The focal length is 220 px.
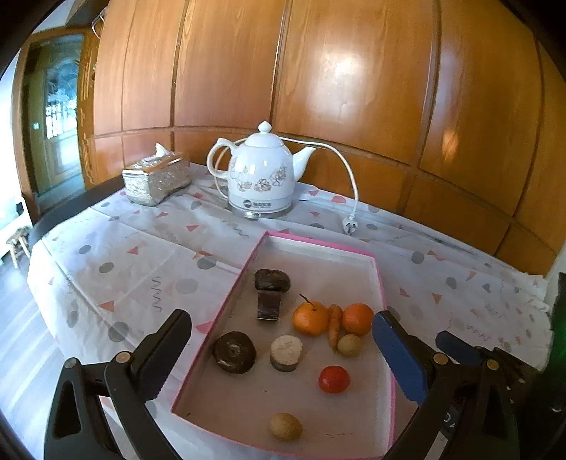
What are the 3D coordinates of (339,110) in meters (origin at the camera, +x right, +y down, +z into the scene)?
(0.140, -0.325, 0.436)

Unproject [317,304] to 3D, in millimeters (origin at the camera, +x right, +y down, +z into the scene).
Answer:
(41, 65, 233)

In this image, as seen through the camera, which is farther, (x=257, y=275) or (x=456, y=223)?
(x=456, y=223)

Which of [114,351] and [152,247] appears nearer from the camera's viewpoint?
[114,351]

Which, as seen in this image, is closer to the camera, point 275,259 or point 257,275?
point 257,275

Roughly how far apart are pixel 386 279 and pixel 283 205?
10.25 inches

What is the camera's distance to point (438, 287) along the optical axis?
333 mm

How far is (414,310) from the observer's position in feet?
0.921

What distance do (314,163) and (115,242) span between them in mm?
499

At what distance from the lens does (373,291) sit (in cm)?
29.9

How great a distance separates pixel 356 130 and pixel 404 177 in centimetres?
16.7

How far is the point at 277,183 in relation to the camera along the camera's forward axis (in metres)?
0.420

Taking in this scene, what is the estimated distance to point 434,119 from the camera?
353 millimetres

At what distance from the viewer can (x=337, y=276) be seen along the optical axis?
0.323 m

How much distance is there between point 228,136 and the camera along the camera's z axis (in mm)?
571

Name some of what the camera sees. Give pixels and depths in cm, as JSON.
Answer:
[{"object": "silver tissue box", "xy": [155, 180], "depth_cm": 44.5}, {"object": "small carrot", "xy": [334, 325], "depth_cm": 23.1}, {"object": "white floral electric kettle", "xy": [261, 173], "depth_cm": 40.2}, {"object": "shallow pink-rimmed white tray", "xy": [319, 243], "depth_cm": 35.1}, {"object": "red tomato", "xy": [333, 379], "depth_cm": 17.0}]

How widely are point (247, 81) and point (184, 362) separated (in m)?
0.632

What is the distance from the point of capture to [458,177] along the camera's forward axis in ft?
1.295
